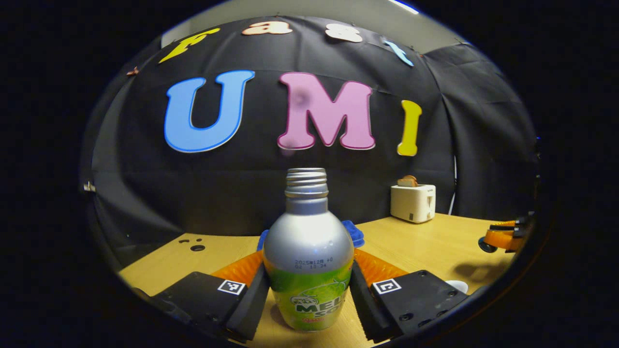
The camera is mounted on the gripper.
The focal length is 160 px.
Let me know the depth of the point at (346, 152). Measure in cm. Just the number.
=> 45.4
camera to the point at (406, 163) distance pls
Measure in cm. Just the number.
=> 53.4
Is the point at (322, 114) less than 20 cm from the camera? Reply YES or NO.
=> NO
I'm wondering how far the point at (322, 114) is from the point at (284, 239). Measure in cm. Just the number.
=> 41.4
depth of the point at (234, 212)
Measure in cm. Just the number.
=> 40.0
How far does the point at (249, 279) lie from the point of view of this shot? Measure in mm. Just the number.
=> 70
